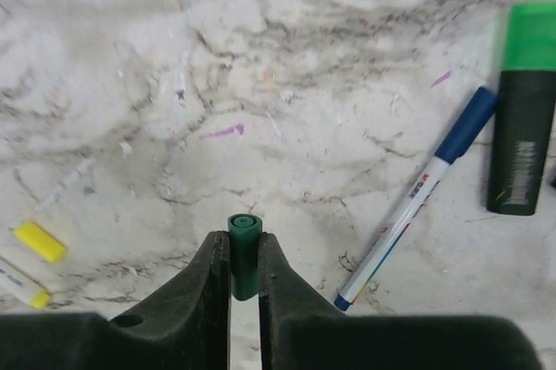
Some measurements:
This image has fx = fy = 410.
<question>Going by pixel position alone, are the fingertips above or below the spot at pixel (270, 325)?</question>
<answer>above</answer>
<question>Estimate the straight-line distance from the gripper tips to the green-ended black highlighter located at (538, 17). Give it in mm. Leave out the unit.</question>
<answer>178</answer>
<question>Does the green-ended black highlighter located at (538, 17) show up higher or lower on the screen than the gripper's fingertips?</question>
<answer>higher</answer>
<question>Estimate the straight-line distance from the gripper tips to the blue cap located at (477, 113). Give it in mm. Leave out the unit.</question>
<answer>143</answer>
